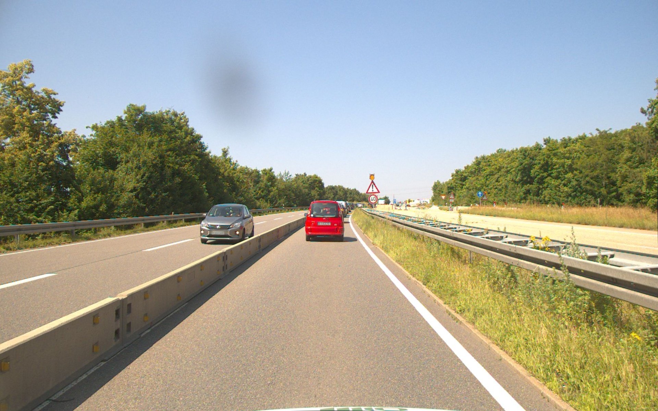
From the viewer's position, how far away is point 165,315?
7.19m

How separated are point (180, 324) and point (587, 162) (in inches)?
2905

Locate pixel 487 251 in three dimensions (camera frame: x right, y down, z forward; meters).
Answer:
(2.67, 0.83, 9.64)

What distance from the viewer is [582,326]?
567cm

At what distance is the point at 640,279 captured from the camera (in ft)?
16.1

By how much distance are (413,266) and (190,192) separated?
34.5m

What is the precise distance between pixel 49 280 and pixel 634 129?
5285 centimetres

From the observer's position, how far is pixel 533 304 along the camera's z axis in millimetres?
6535

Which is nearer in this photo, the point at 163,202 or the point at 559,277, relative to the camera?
the point at 559,277

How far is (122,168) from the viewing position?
38.6m

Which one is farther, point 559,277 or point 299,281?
point 299,281

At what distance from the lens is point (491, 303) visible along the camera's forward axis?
23.8ft

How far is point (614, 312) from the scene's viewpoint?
561 centimetres

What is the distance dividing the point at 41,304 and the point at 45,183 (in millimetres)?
23204

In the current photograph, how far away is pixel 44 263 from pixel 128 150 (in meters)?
27.1

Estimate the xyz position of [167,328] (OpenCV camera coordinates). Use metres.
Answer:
(-2.07, 1.49, 6.87)

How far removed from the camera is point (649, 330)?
4754 mm

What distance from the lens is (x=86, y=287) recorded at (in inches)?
394

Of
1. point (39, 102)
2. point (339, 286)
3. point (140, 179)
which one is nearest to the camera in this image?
point (339, 286)

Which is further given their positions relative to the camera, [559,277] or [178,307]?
[178,307]

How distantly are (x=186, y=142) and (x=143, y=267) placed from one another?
3369cm

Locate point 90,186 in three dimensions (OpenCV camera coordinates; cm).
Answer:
(-1387, -86, 3143)

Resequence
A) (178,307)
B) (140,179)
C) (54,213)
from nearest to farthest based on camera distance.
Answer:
1. (178,307)
2. (54,213)
3. (140,179)
